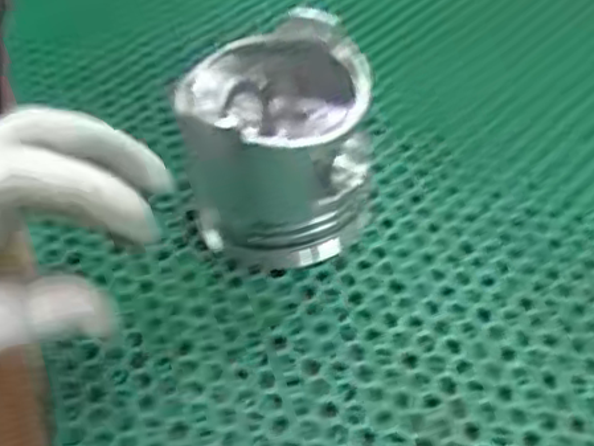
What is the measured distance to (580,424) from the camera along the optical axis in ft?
1.047

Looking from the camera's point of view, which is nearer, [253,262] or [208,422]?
[208,422]

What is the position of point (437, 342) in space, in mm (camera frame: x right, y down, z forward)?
(63, 54, 352)

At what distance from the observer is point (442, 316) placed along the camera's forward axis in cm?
36.2

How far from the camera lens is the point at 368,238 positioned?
1.298ft

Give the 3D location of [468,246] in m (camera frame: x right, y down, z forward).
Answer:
(0.086, 0.012, 0.392)

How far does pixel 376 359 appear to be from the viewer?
0.348 metres

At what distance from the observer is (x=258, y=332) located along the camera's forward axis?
36.4 cm

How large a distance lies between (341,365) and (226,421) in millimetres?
56

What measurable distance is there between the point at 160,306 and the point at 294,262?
0.221 ft

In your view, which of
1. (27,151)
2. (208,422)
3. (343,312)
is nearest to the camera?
(27,151)

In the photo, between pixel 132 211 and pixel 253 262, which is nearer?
pixel 132 211

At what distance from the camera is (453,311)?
0.364 meters

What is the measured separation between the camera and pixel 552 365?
0.340 metres

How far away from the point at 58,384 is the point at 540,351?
21.4 cm

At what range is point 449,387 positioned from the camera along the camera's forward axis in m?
0.338

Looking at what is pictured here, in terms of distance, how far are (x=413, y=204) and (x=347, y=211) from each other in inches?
1.98

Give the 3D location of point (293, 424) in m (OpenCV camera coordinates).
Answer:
(-0.002, 0.085, 0.330)

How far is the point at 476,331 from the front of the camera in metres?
0.356

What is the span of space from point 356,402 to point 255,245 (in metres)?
0.093

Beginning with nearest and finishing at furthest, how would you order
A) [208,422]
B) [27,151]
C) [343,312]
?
1. [27,151]
2. [208,422]
3. [343,312]

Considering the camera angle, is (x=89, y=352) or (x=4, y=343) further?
(x=89, y=352)

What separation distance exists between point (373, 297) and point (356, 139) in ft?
0.247
